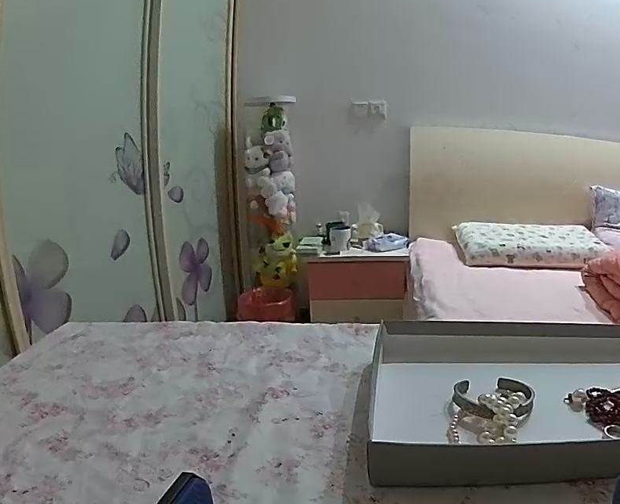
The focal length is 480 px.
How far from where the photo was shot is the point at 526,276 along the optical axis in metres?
1.729

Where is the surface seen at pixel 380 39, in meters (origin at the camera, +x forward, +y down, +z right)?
(2.238, -1.069, 0.296)

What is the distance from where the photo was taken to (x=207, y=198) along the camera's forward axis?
6.984 feet

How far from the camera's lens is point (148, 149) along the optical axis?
158.9 cm

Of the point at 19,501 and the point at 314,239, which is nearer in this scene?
the point at 19,501

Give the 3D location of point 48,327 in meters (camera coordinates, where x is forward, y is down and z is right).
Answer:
(1.068, 0.153, -0.658)

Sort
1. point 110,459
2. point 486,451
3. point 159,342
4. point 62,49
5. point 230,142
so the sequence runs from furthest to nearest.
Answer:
point 230,142
point 62,49
point 159,342
point 110,459
point 486,451

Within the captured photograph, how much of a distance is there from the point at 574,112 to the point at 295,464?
95.88 inches

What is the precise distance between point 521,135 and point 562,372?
6.752 feet

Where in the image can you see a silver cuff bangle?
(524,400)

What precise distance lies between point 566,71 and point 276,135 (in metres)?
1.477

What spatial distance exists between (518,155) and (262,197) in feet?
4.069

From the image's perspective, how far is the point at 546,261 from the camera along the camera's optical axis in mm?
1807

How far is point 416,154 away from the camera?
7.424 ft

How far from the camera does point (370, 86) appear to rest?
90.25 inches

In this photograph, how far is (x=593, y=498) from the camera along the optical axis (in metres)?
0.229

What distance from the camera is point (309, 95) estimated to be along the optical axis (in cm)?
234.0

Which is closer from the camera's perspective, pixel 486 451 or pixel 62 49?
pixel 486 451

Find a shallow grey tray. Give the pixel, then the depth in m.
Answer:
[572, 451], 0.241 m

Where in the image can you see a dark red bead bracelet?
(609, 405)
